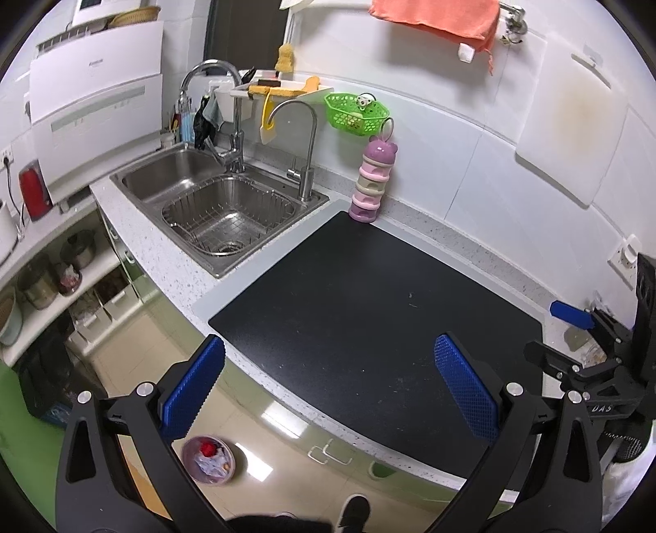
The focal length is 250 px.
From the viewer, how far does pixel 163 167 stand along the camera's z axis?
2.704ft

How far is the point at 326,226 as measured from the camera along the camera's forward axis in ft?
1.991

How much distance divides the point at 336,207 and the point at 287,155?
0.266m

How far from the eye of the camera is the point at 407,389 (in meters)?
0.348

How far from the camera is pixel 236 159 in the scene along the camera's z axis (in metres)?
0.716

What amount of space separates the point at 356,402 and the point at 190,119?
1121 mm

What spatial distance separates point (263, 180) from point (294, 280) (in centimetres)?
41.9

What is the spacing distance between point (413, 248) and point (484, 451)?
48.8cm

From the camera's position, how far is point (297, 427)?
37.17 inches

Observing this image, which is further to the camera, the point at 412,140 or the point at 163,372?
the point at 163,372

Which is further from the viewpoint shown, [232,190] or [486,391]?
[232,190]

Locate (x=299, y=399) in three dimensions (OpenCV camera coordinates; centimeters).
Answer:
(-4.0, 18.8, 31.8)

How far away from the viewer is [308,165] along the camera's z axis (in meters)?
0.616

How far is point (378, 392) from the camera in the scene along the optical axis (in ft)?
1.118

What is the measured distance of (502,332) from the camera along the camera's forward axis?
1.494 ft

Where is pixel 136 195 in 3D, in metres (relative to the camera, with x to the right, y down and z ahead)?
(-0.753, -0.277, 0.757)

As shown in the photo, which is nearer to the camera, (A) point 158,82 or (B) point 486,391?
(B) point 486,391

